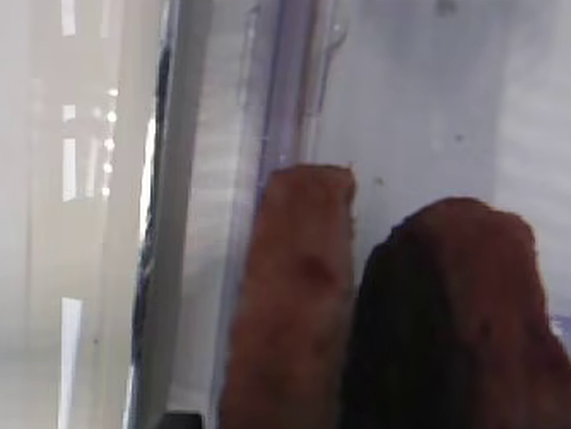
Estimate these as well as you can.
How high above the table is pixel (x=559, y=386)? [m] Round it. 0.09 meters.
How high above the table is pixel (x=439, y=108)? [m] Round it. 0.00 meters.
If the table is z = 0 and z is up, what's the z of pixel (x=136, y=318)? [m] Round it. 0.00 meters.
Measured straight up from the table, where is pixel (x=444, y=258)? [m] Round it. 0.06 meters.
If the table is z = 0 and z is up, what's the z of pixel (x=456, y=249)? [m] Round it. 0.06 meters.
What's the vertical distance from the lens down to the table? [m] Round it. 0.19 meters.
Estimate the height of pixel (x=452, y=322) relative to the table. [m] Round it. 0.08 meters.
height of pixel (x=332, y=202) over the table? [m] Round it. 0.07 meters.
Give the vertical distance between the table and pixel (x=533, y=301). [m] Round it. 0.08 meters.
